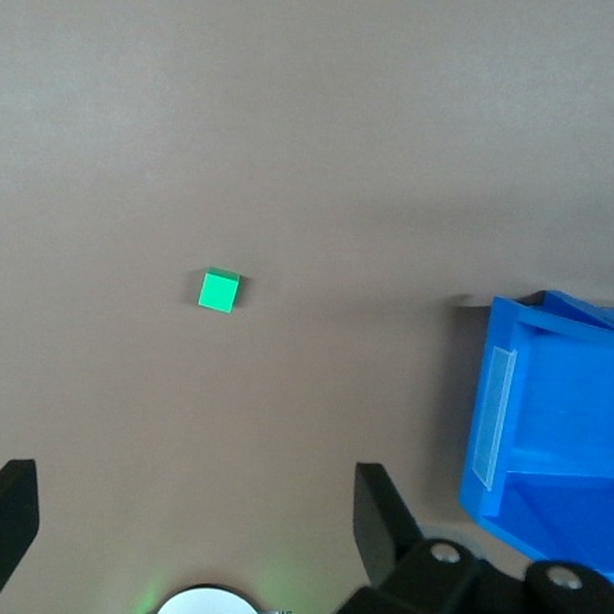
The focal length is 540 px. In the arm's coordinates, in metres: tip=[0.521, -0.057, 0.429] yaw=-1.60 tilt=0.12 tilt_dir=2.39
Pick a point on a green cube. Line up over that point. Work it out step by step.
Green cube: at (221, 284)
Spot straight below the gripper: (251, 281)
Gap right in the picture ≈ -0.029 m
Gap up in the picture ≈ 0.003 m
Picture right, in the arm's axes = (cos(yaw), sin(yaw)) = (cos(-1.60), sin(-1.60)) = (-0.029, -1.000)
Picture up, in the arm's axes = (-sin(yaw), cos(yaw)) = (1.000, -0.029)
Move = gap right × picture right + gap up × picture up = -0.029 × (-0.029, -1.000) + 0.003 × (1.000, -0.029) = (0.004, 0.029) m
Goal = tip + move = (0.521, -0.057) + (0.004, 0.029) = (0.525, -0.028) m
Distance to move = √(0.004² + 0.029²) = 0.029 m
Lined up already (within 0.02 m)? 0.029 ≥ 0.02, so no
